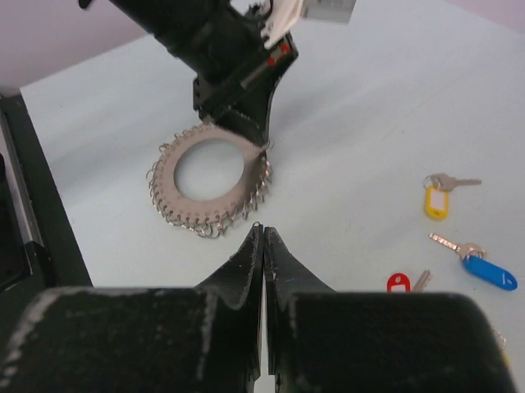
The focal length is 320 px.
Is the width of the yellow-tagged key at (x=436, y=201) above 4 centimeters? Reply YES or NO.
NO.
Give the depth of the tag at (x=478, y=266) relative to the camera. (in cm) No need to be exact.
About 29 centimeters.
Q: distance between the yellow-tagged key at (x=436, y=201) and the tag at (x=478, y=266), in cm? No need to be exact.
About 8 centimeters.
